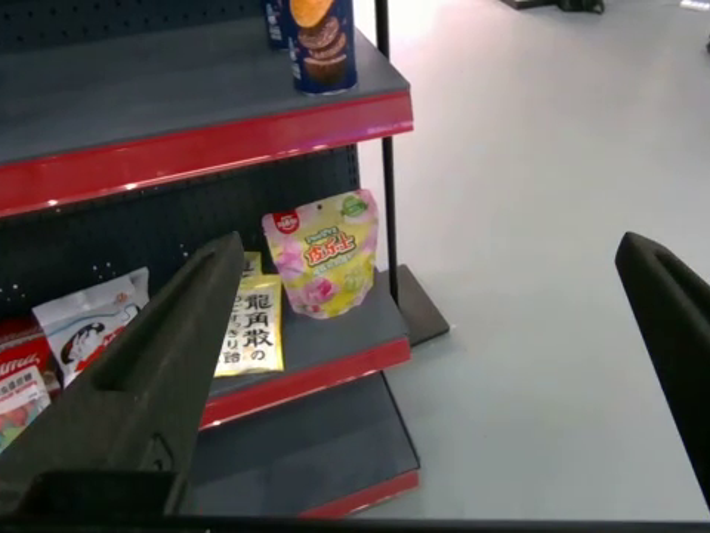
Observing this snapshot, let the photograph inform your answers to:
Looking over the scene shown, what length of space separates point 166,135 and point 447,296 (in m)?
1.154

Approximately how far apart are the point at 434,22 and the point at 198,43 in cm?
267.7

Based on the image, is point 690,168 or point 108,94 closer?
point 108,94

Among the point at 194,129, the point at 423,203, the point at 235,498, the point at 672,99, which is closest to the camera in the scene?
the point at 194,129

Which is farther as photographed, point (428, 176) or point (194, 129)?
point (428, 176)

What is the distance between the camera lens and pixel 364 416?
3.743ft

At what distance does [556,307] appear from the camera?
1445 millimetres

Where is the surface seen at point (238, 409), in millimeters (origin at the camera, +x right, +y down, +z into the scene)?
(-172, 216, 750)

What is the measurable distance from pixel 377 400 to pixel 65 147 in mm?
893

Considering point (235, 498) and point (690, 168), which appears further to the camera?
point (690, 168)

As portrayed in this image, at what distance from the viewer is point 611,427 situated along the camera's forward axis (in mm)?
1170

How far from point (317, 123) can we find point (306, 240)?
27.9cm

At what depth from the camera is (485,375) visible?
129.2 cm

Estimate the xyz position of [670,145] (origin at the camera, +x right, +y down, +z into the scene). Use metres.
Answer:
(1.381, -0.527, 2.020)

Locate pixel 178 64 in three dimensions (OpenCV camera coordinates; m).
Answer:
(-0.201, -0.232, 0.577)

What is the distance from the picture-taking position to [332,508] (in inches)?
39.89

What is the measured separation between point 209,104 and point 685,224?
180.8 cm

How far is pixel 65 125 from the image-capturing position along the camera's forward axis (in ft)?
1.560

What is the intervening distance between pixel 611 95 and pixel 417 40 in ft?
3.616

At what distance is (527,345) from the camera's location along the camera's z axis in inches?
53.17

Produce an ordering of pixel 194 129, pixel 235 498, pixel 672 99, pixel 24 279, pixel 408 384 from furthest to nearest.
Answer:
pixel 672 99, pixel 408 384, pixel 235 498, pixel 24 279, pixel 194 129

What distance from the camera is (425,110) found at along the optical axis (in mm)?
2242

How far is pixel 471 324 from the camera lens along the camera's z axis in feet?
4.630
